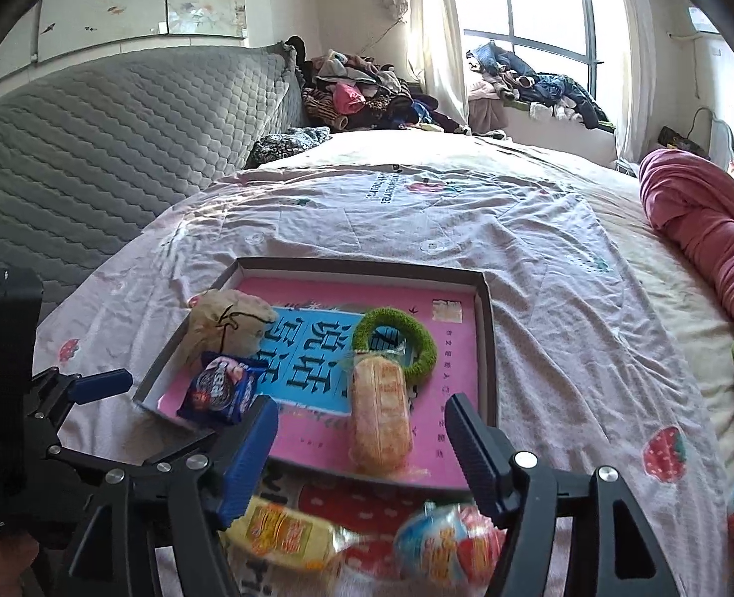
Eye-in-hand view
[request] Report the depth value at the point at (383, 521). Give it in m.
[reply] I'd say 0.162 meters.
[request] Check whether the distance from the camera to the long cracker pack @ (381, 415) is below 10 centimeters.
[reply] Nope.
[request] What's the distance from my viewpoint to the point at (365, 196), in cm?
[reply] It's about 56.6 centimeters away.
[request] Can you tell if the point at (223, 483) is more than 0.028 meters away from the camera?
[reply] Yep.
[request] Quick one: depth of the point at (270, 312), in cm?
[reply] 29.8 centimeters from the camera.
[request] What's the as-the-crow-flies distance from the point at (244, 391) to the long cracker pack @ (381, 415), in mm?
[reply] About 116 millimeters, straight-line.
